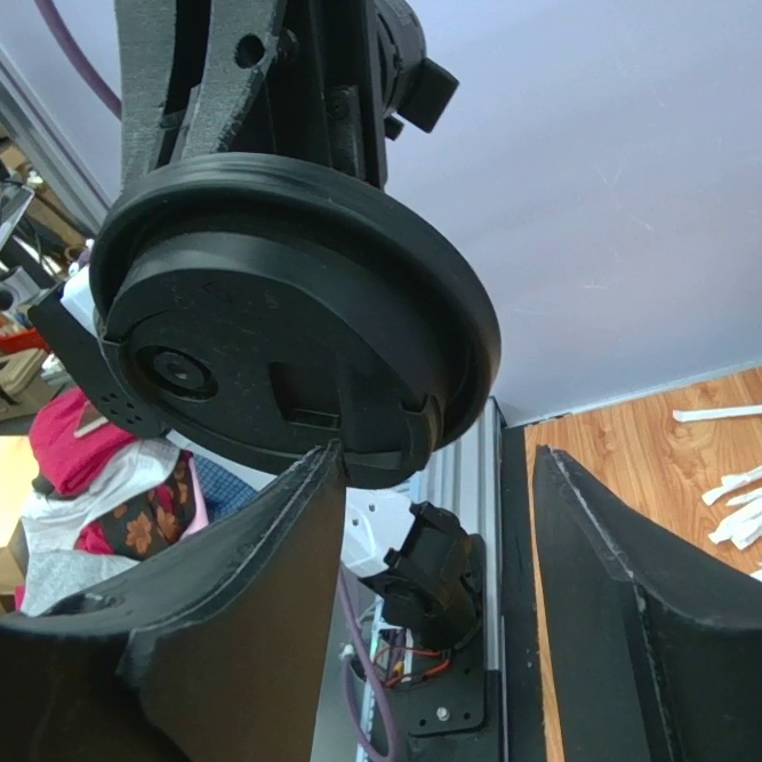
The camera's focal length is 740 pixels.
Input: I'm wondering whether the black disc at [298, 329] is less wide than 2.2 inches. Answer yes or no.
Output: no
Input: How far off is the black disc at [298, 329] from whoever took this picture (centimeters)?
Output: 13.5 centimeters
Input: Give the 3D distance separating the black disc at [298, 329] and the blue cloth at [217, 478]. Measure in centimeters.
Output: 81.9 centimeters
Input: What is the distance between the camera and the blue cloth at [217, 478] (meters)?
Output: 0.905 meters
